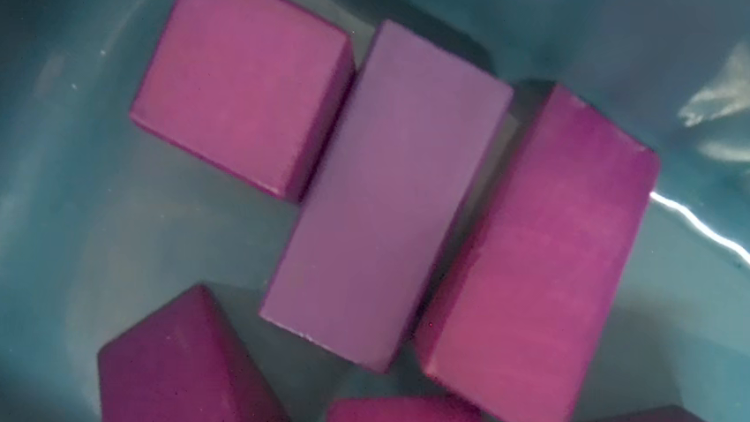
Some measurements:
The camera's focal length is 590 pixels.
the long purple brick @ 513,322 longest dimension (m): 0.060
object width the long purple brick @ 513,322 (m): 0.031
